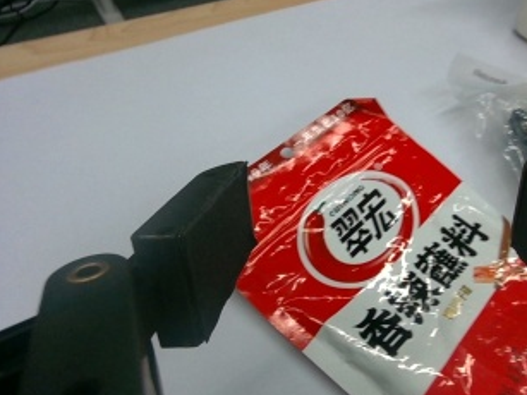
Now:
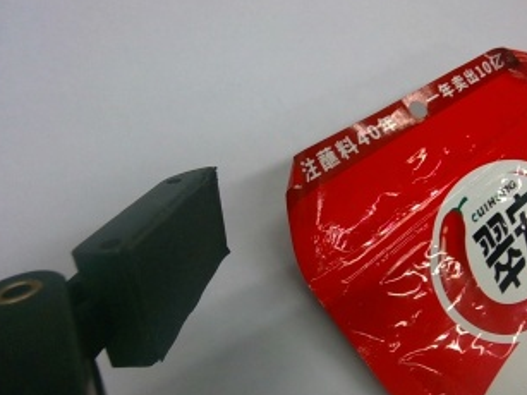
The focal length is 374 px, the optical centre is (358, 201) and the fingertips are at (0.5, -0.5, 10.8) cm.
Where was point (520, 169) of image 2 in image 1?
[368, 176]
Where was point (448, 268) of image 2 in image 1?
[311, 248]
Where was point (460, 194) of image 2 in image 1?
[320, 200]
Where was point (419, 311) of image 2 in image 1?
[293, 276]
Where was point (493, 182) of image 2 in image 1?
[347, 188]
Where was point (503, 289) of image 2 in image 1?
[353, 255]
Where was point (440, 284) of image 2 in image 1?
[305, 258]
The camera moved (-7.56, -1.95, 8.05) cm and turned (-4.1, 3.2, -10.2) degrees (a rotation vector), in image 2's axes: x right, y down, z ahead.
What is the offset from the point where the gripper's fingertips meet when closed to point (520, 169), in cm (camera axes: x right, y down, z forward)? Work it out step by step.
Same point in image 1: (368, 176)
Lens distortion: small
Without the rotation = (368, 176) rotated by (4.1, -3.2, 10.2) degrees = (354, 149)
Shift in x = 354 - 520 = -166 px
Pixels from centre = 354 - 358 = -4 px
Depth = (focal length * move right - pixels from centre * move ahead) / shift = (374 * (-7.56) - (-4) * 8.05) / (-166) = (-2827.44 - (-32.2)) / (-166) = -2795.24 / (-166) = 16.8 cm
Right of the camera = (x - centre x) * depth / focal length = (520 - 358) * 16.8 / 374 = 7.3 cm
Down from the camera = (y - centre y) * depth / focal length = (169 - 201) * 16.8 / 374 = -1.4 cm
From the fingertips = (right, down, depth) - fingertips = (7.3, -1.4, 16.8) - (0.5, -0.5, 10.8) = (6.8, -0.9, 6.0) cm
Between the fingers? no
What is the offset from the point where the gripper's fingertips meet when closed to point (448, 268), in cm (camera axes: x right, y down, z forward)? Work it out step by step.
Same point in image 1: (311, 248)
Lens distortion: small
Without the rotation = (311, 248) rotated by (4.1, -3.2, 10.2) degrees = (285, 211)
Shift in x = 285 - 448 = -163 px
Pixels from centre = 285 - 358 = -73 px
Depth = (focal length * move right - pixels from centre * move ahead) / shift = (374 * (-7.56) - (-73) * 8.05) / (-163) = (-2827.44 - (-587.65)) / (-163) = -2239.79 / (-163) = 13.7 cm
Right of the camera = (x - centre x) * depth / focal length = (448 - 358) * 13.7 / 374 = 3.3 cm
Down from the camera = (y - centre y) * depth / focal length = (268 - 201) * 13.7 / 374 = 2.5 cm
From the fingertips = (right, down, depth) - fingertips = (3.3, 2.5, 13.7) - (0.5, -0.5, 10.8) = (2.8, 3.0, 2.9) cm
Between the fingers? no
